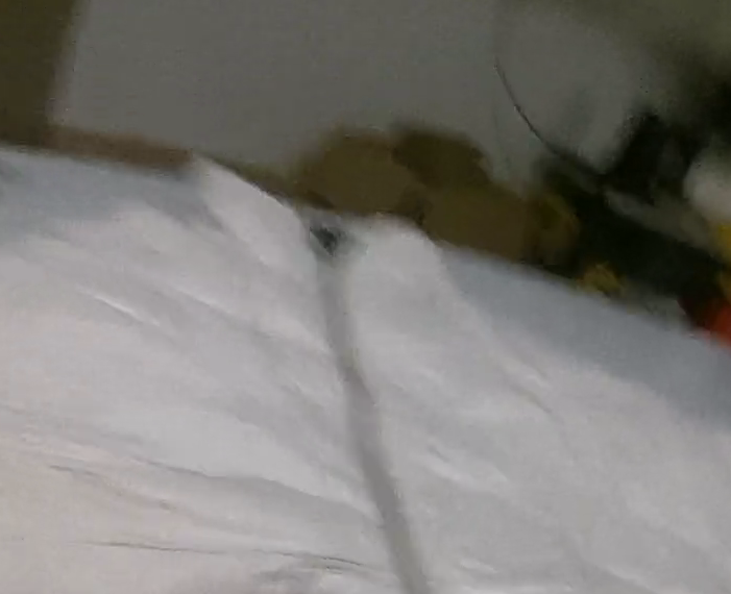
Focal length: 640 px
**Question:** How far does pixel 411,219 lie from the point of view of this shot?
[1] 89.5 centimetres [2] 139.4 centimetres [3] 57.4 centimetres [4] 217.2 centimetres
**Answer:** 2

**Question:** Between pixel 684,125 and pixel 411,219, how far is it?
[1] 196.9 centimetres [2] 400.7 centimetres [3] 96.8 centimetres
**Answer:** 3

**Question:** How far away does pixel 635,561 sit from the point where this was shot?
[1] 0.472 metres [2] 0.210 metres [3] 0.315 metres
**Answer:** 3

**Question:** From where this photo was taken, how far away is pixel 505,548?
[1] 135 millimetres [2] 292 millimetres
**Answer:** 2

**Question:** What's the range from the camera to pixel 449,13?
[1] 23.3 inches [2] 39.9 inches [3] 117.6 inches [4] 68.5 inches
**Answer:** 4

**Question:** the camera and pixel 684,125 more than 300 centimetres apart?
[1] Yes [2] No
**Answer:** 2

